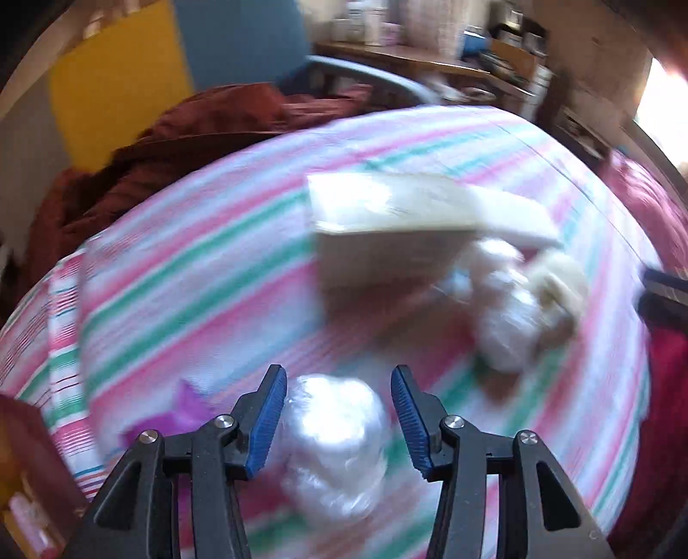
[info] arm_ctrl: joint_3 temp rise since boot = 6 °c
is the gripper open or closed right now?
it's open
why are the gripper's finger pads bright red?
they aren't red, the pads on the gripper fingers are blue.
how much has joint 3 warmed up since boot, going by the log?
the log says joint 3 has gone up by 6 °c since boot.
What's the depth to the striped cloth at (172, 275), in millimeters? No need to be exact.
About 163 millimeters.
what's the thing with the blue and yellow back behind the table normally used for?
sitting on
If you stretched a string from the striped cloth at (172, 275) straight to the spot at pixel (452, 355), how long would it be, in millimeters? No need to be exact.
About 193 millimeters.
